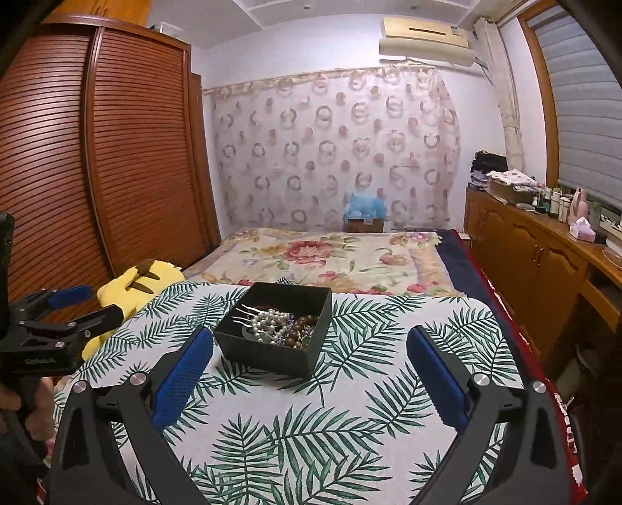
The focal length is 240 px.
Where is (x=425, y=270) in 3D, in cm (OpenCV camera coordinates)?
(53.3, 3.9, 101.7)

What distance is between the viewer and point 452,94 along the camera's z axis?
146.5 centimetres

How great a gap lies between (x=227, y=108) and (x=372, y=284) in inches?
84.68

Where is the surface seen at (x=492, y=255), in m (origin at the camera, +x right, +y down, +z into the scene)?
(1.360, -0.047, 1.409)

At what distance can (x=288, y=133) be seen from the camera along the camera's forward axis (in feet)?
6.390

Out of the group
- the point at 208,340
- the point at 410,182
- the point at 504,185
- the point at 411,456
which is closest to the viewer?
the point at 208,340

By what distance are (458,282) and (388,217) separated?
1.300m

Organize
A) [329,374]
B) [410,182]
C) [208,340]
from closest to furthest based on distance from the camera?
[208,340] → [329,374] → [410,182]

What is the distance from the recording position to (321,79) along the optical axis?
5.486 feet

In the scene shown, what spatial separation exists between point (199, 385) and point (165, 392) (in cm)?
24.9

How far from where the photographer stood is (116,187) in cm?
73.4

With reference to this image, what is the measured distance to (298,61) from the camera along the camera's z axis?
1624 mm

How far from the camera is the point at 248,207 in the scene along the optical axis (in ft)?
7.615

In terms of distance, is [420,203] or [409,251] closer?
[409,251]

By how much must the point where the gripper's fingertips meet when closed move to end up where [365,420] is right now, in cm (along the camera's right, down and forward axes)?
(5.8, 13.2, 8.1)

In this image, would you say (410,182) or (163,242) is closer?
(163,242)

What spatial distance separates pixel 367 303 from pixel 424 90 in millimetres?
2132

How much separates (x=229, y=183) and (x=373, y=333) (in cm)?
229.9

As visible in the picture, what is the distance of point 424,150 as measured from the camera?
69.08 inches

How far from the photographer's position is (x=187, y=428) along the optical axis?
202mm

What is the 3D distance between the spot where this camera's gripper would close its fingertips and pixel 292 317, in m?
0.221

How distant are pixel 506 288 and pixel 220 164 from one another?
105.87 inches

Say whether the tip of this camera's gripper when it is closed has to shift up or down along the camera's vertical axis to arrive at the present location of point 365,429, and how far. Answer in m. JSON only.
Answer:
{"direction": "down", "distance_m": 0.137}

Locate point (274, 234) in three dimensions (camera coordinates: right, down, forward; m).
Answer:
(-0.234, -0.181, 1.558)

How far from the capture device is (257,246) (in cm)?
139.9

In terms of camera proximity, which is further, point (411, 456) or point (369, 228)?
point (369, 228)

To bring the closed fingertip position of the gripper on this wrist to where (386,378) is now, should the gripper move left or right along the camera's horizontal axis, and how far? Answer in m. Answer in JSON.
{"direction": "right", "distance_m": 0.092}
